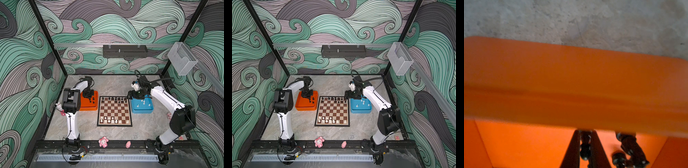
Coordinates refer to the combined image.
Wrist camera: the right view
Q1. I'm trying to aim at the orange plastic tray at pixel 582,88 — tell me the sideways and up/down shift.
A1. Needs 0.0 inches left and 2.6 inches up to point at the orange plastic tray at pixel 582,88.

